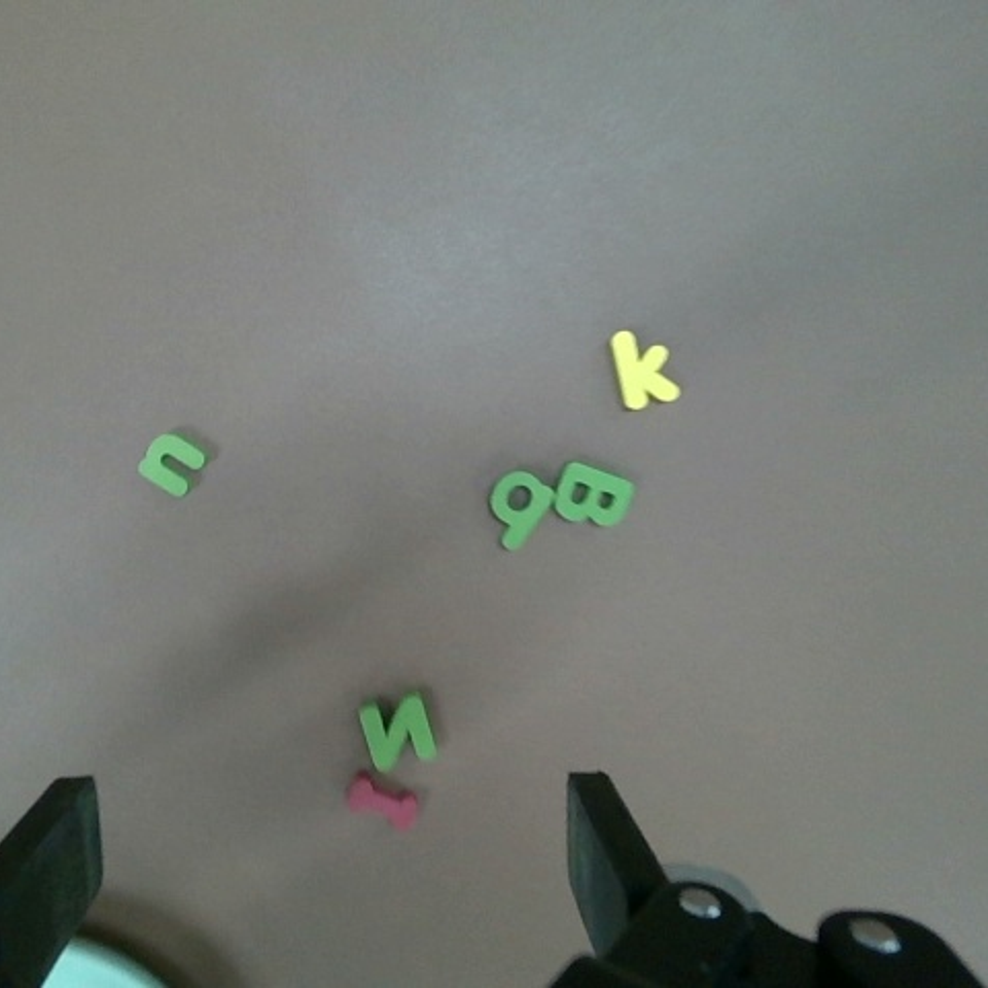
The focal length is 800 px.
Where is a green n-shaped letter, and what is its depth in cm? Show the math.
Pixel: (385, 742)
Opposite edges: (367, 739), (429, 724)
Size in the image = √((429 − 367)² + (739 − 724)²) = 64 px
Real size ≈ 2.9 cm
Distance from the camera = focal length × real size / size in the image = 800 × 2.9 / 64 = 36.2 cm
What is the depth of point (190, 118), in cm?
33.2
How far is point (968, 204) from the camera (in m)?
0.326
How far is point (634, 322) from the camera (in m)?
0.339
